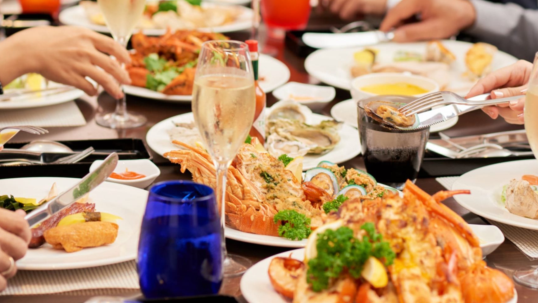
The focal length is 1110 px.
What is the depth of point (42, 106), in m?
1.588
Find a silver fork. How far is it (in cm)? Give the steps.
Pixel: (448, 101)
Endpoints: (397, 109), (523, 96)
Apparent size = sqrt((523 - 397)^2 + (109 - 96)^2) = 127 px
Real size: about 14.1 cm
Depth = focal length * real size / apparent size = 1110 * 14.1 / 127 = 123.2 cm
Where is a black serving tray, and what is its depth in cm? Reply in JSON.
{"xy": [66, 170], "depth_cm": 125.3}
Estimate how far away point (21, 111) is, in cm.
156.1
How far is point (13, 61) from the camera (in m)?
1.486
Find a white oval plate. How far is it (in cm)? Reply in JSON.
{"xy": [35, 187], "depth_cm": 120.7}
